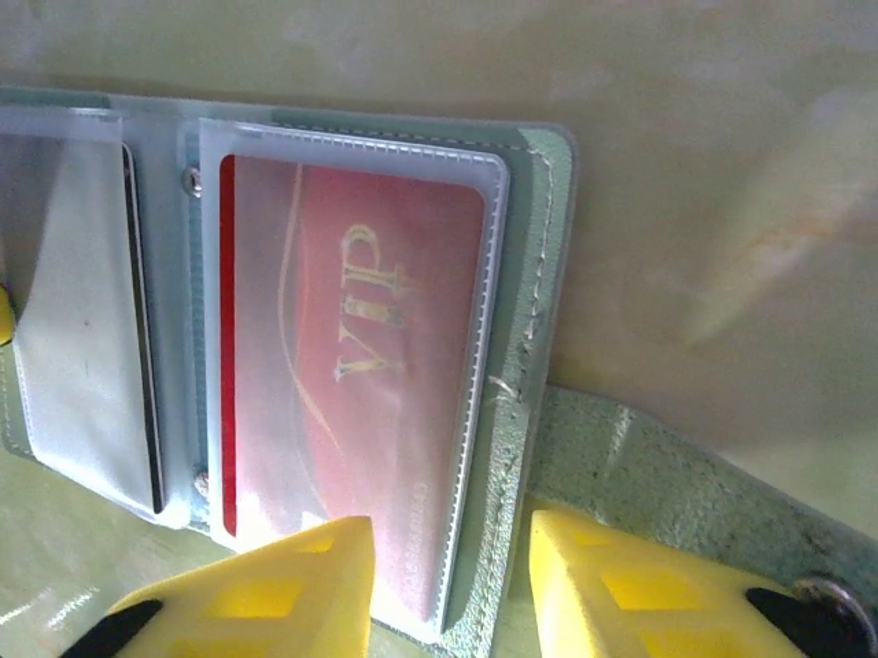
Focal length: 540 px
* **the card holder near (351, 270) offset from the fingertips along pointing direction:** 0.020 m
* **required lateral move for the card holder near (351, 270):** Left
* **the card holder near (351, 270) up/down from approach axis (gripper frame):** Up: 0.042 m
